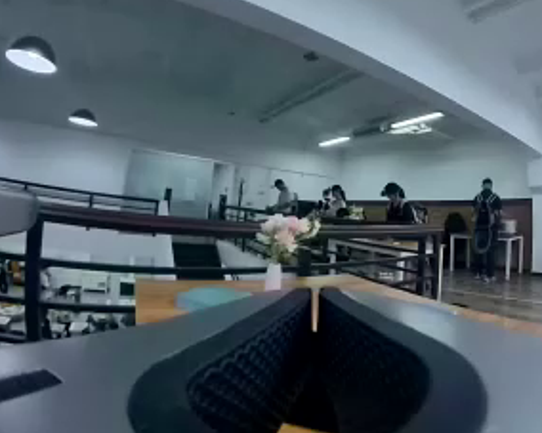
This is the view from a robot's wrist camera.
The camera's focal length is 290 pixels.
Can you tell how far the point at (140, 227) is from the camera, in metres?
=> 1.18m
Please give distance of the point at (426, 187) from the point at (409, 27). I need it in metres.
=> 4.39m
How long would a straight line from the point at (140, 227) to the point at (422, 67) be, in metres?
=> 2.26m
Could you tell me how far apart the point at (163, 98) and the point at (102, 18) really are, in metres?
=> 2.24m
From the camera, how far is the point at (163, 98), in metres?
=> 5.22m
